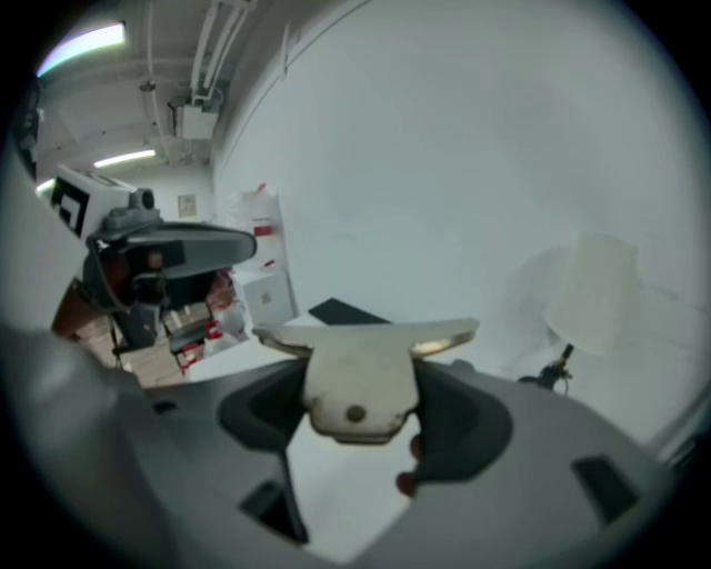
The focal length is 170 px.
Could you check if the clip at pixel (361, 376) is closer to the camera than 10 centimeters?
a. Yes
b. No
-> a
Of point (454, 280) and point (370, 245), which lies nearer to the camera?
a. point (454, 280)
b. point (370, 245)
-> a
Which is closer to the camera if you compare point (464, 183) and point (430, 271)?
a. point (464, 183)
b. point (430, 271)
-> a
Camera distance of point (447, 246)?
a. 26.9 centimeters
b. 38.7 centimeters
-> b
What's the camera-distance offset of point (354, 125) beyond point (412, 159)?
a. 11.8 centimeters
b. 20.8 centimeters
c. 36.7 centimeters
d. 6.7 centimeters
-> d
Please estimate how far the clip at pixel (361, 376) lies from point (430, 271).
a. 20.7 centimeters
b. 40.7 centimeters
-> b
How far is point (464, 183) away from point (454, 280)?
a. 23.6 centimeters
b. 50.3 centimeters
-> a
